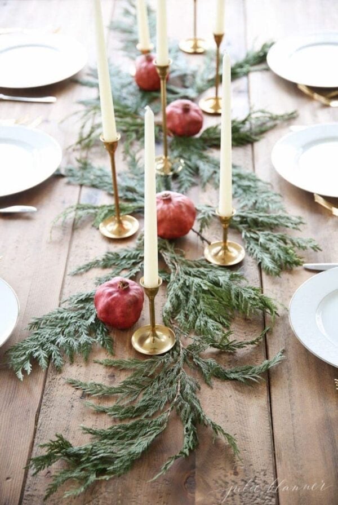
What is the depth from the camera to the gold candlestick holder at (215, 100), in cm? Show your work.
Edge pixels: (214, 34), (212, 115)
Physical size across the view ≈ 22.1 cm
Apparent size = √((214 - 212)² + (115 - 34)²) = 81 px
Focal length ≈ 650 px
Distance = focal length × physical size / apparent size = 650 × 22.1 / 81 = 177.3 cm
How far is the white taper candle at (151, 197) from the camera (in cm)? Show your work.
Edge pixels: (151, 109), (151, 288)
Physical size across the view ≈ 25.3 cm
Apparent size = 288 - 109 = 179 px
Distance = focal length × physical size / apparent size = 650 × 25.3 / 179 = 91.9 cm
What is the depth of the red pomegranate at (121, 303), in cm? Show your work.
Edge pixels: (118, 276), (118, 329)
Physical size across the view ≈ 9.1 cm
Apparent size = 329 - 276 = 53 px
Distance = focal length × physical size / apparent size = 650 × 9.1 / 53 = 111.6 cm
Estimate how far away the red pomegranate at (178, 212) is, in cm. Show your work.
Edge pixels: (172, 191), (172, 239)
Physical size across the view ≈ 9.6 cm
Apparent size = 239 - 191 = 48 px
Distance = focal length × physical size / apparent size = 650 × 9.6 / 48 = 130.0 cm
